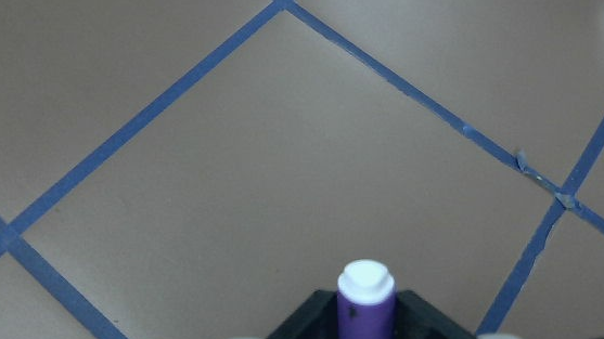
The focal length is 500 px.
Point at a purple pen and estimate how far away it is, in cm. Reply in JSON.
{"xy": [367, 284], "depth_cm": 13.1}
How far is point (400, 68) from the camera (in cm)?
37.0
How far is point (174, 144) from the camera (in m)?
0.32
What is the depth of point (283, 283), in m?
0.29
